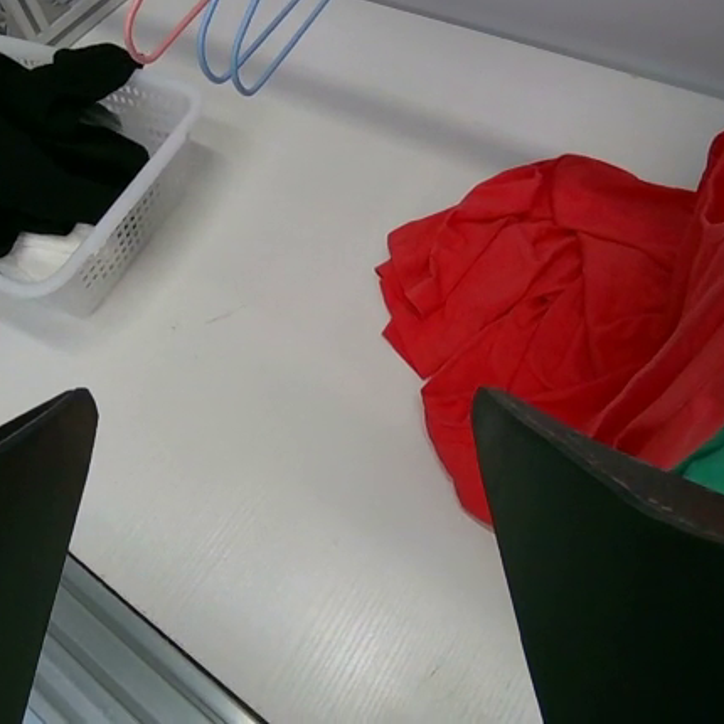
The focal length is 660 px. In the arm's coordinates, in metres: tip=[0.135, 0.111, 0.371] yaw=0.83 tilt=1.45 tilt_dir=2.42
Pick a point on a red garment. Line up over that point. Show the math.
Red garment: pixel (590, 290)
Going straight down, the gripper lands at: (360, 633)
Gap right in the image ≈ 0.198 m
Gap up in the image ≈ 0.239 m
Image right, in the arm's axes = (cos(yaw), sin(yaw)) = (cos(0.83), sin(0.83)) = (0.675, 0.738)
Image up, in the arm's axes = (-sin(yaw), cos(yaw)) = (-0.738, 0.675)
Move = gap right × image right + gap up × image up = 0.198 × (0.675, 0.738) + 0.239 × (-0.738, 0.675) = (-0.043, 0.307) m
New position = tip + move = (0.135, 0.111) + (-0.043, 0.307) = (0.092, 0.418) m
Distance to move = √((-0.043)² + 0.307²) = 0.310 m
Lined up already (within 0.02 m)? 0.310 ≥ 0.02, so no
